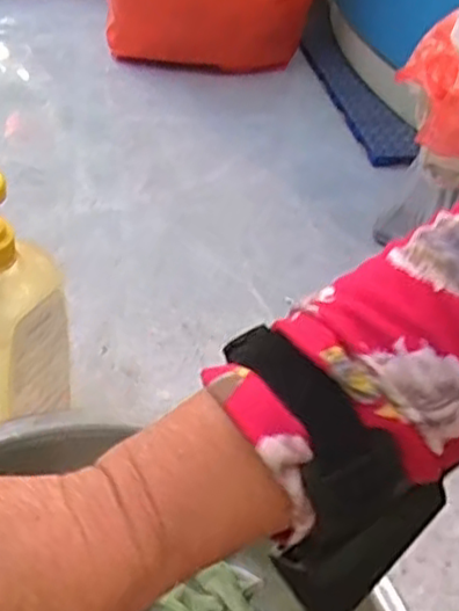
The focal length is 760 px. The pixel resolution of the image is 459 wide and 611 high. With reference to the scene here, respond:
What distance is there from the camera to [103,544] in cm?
24.2

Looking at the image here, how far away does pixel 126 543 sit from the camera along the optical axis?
245 mm

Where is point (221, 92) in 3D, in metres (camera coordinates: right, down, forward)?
(-0.011, -0.317, 1.111)

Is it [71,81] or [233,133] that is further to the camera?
[71,81]

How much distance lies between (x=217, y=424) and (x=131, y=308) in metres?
0.538

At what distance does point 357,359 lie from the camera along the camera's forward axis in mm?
265

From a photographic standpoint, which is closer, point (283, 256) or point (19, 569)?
point (19, 569)

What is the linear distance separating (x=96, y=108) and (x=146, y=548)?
955mm

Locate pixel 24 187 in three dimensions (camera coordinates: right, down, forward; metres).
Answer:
(-0.251, -0.145, 0.917)

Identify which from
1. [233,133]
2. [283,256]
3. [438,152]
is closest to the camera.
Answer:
[438,152]

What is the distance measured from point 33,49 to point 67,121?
23.4cm

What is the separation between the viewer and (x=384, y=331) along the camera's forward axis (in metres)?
0.265

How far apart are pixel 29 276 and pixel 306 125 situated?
0.642 m

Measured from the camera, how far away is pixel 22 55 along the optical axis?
116.1 centimetres

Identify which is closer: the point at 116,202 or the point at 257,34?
the point at 116,202

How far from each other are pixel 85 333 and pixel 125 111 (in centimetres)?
47.9

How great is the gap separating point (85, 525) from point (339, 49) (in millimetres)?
1205

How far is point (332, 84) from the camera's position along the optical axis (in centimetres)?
121.5

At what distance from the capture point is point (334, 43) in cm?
130.9

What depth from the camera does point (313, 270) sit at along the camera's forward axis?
2.828 feet

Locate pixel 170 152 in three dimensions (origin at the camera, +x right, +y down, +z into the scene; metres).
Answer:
(-0.079, -0.206, 1.009)

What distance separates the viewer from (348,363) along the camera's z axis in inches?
10.49

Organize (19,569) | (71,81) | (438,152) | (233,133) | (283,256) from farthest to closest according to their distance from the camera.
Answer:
(71,81) > (233,133) > (283,256) > (438,152) > (19,569)
